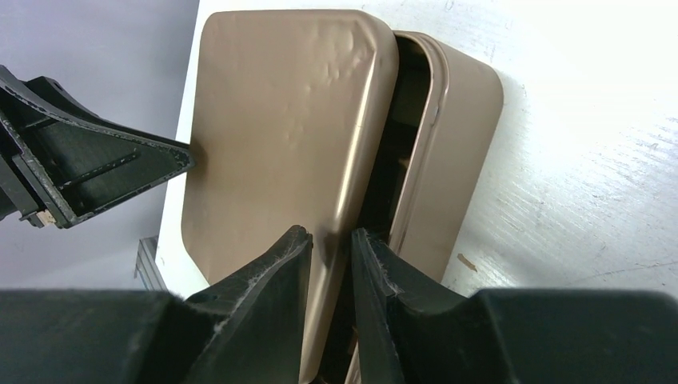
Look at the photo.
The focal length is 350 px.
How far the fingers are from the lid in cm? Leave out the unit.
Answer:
5.9
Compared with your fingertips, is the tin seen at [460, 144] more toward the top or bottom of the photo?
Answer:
top
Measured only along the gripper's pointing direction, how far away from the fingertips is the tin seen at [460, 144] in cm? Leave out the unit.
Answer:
2.6
